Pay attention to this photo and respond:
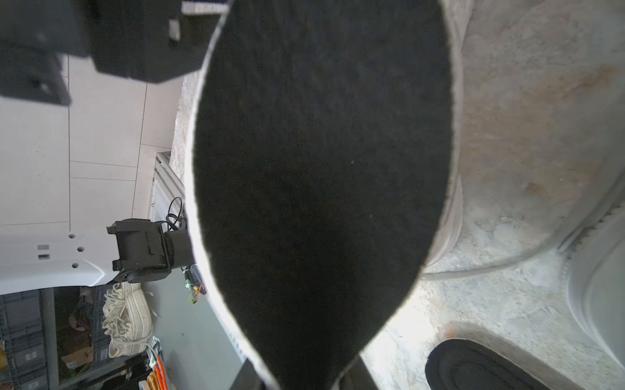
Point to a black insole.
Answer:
(321, 169)

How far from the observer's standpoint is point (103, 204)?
1.956 feet

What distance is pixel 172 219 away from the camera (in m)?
0.541

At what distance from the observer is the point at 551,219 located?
142mm

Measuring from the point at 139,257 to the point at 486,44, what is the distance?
1.473 ft

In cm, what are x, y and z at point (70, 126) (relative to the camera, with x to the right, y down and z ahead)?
(-50.0, -16.3, 47.2)

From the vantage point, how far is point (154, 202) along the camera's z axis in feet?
2.075

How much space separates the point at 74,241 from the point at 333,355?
367 millimetres

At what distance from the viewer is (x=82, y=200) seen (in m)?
0.560

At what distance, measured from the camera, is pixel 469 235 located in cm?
16.9

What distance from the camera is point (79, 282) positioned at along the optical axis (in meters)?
0.279

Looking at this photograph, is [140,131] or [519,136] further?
[140,131]

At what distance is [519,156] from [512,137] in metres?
0.013

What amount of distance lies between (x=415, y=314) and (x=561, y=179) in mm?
136

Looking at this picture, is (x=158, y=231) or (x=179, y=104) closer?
(x=158, y=231)

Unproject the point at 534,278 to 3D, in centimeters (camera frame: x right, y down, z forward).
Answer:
(15.7, 4.5, 14.7)

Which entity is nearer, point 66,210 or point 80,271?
point 80,271

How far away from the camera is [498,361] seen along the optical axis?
15.5 cm
